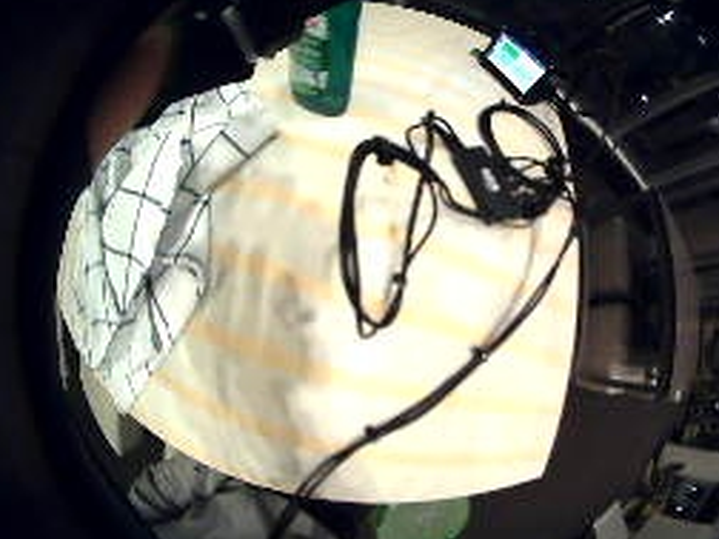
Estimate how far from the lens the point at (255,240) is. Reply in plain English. Along the camera's viewing axis, the point at (255,240) is 192 mm out.
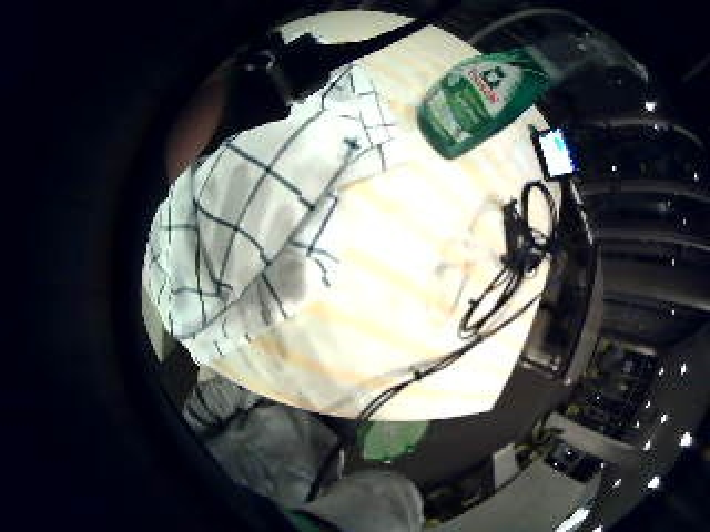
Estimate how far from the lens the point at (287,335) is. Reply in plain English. Along the camera's viewing axis, the point at (287,335) is 150 mm out.
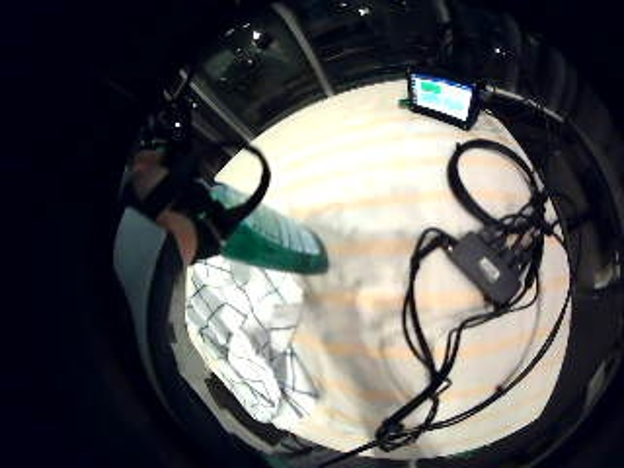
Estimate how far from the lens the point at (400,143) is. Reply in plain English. Along the camera's viewing axis, the point at (400,143) is 233 mm out.
